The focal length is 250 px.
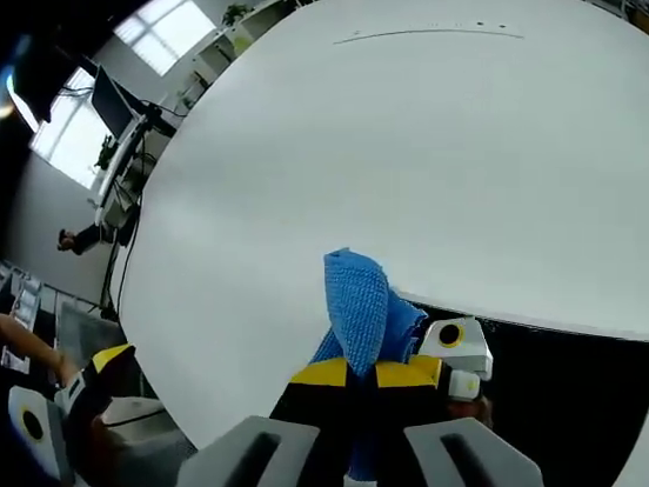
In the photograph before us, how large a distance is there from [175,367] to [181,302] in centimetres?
7.5

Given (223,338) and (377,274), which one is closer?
(377,274)

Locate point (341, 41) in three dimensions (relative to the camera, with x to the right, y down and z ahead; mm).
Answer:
(18, -327, 302)

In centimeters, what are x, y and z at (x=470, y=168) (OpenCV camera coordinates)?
(9.8, -5.2, 14.1)

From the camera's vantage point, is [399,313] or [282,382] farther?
[282,382]

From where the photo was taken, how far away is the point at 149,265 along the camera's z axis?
1.049 ft

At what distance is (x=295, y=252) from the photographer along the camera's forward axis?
0.605ft

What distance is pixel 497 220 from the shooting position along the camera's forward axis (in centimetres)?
12.2

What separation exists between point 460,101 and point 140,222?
584 millimetres

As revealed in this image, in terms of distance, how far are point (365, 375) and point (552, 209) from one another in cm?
14.7

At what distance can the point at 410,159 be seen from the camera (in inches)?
6.53

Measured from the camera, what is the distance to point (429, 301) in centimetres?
12.7

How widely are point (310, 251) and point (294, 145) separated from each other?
12.0 cm

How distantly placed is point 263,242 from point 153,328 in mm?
220

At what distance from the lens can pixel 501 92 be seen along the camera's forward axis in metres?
0.147

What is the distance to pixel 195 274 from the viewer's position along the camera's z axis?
241mm

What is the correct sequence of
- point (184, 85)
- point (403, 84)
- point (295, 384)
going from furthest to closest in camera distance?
1. point (184, 85)
2. point (403, 84)
3. point (295, 384)

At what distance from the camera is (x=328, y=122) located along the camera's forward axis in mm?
223

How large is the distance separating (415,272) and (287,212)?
0.115 m

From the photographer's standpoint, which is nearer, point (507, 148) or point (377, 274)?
point (377, 274)

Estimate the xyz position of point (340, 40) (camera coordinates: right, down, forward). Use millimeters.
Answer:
(16, -334, 305)

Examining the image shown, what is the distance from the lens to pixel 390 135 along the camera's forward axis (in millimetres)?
182

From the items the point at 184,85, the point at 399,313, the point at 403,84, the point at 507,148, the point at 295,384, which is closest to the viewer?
the point at 295,384
